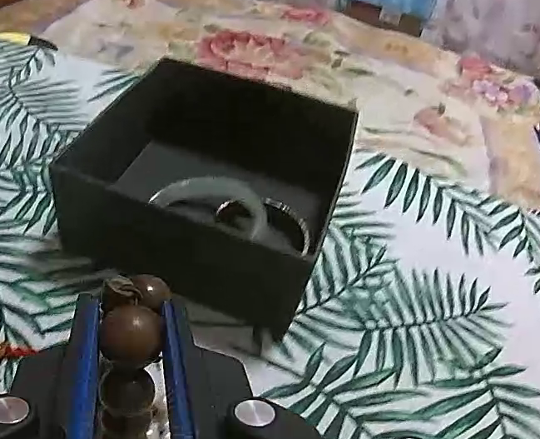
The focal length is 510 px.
Order point (x=57, y=66) and point (x=329, y=109) by distance to the camera: which is closest?
Point (x=329, y=109)

distance from camera to point (x=346, y=368)? Roughly is fine. Spell it out.
Two hundred thirty-eight millimetres

Can you estimate how far point (x=57, y=66) is from point (x=329, y=109)? Roughly is fine. Spell it out.
Two hundred forty millimetres

